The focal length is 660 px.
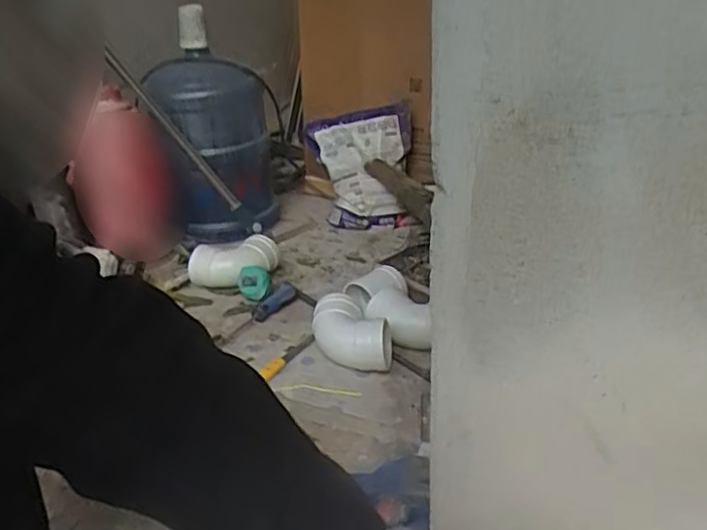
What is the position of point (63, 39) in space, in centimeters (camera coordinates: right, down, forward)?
(-58.0, -45.1, 133.2)

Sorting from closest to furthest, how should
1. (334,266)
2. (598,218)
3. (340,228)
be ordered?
1. (598,218)
2. (334,266)
3. (340,228)

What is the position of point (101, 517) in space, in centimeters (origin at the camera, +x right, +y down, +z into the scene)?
(-31.8, 31.8, 83.6)

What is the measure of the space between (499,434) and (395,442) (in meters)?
0.429

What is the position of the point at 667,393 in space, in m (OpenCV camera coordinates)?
(0.206, 0.084, 0.430)

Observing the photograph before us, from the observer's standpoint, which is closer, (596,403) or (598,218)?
(598,218)

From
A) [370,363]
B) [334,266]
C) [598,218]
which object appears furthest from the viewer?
[334,266]

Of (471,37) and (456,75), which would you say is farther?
(456,75)

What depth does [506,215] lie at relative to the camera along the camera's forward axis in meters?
0.416

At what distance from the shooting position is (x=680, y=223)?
38.5 cm

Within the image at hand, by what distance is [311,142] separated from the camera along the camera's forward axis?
62.06 inches

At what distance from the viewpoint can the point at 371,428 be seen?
36.94 inches

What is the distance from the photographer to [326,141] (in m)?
1.542

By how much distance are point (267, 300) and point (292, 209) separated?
0.457 meters

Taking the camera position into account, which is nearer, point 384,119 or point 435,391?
point 435,391

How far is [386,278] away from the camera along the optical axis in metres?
1.189

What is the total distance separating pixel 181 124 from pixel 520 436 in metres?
1.040

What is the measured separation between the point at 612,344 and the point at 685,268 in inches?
2.66

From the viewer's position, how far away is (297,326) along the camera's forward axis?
115.9 centimetres

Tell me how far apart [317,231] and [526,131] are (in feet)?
3.888

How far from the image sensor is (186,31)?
1314 mm

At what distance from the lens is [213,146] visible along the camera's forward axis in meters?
1.396

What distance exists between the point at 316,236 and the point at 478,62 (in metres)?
1.159
